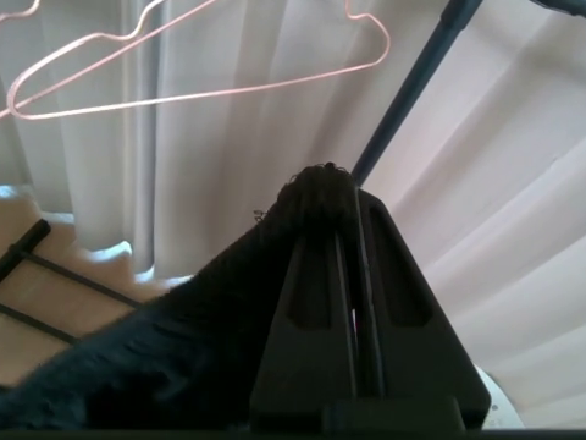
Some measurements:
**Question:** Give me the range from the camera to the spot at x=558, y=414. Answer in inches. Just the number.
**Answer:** 39.1

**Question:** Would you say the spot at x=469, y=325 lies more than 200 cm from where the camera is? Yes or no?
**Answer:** no

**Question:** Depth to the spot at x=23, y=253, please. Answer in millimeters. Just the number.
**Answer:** 1147

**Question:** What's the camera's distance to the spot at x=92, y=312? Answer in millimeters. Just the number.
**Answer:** 1126

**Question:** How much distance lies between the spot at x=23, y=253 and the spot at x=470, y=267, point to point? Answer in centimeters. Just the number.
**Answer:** 116.9

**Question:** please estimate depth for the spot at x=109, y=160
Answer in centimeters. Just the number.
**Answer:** 96.5

